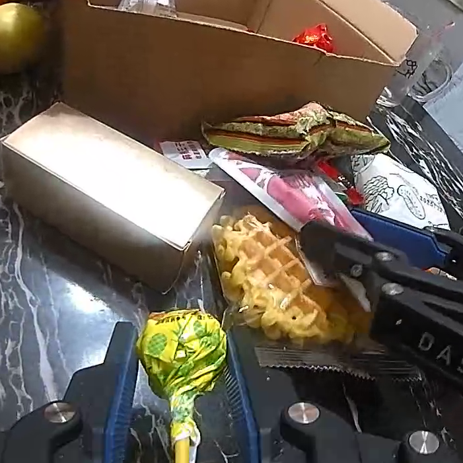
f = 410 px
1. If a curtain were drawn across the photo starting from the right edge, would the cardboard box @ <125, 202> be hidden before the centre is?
No.
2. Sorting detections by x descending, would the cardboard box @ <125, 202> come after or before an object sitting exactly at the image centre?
After.
